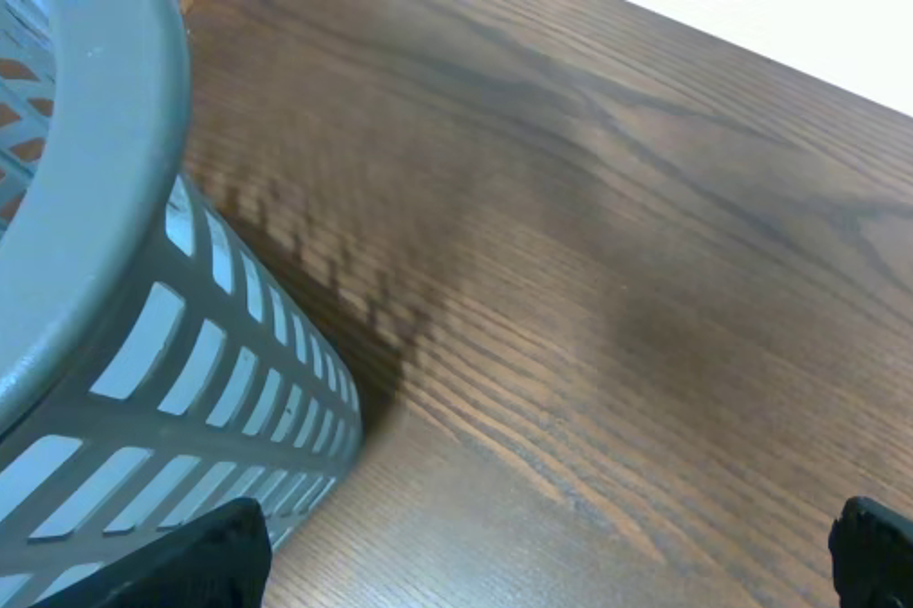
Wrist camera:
1. left/right distance from the fingertips to the grey basket located at column 71, row 235
(Unit: inches)
Left: 3.2 inches
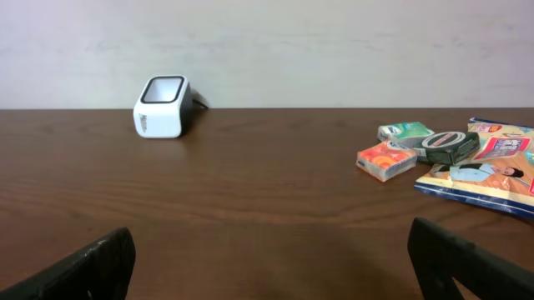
2. left/right distance from the fingertips to the orange packet located at column 386, row 159
(Unit: inches)
Right: 6.7 inches
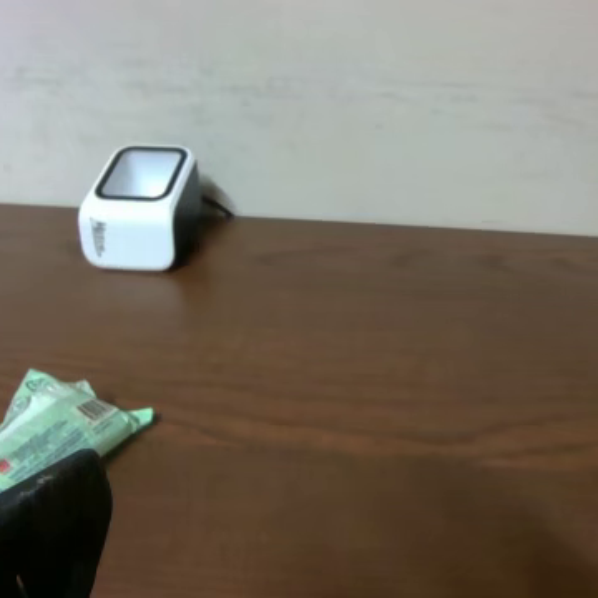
3. left/right distance from the fingertips to the packet located at column 2, row 457
(Unit: inches)
Left: 7.4 inches
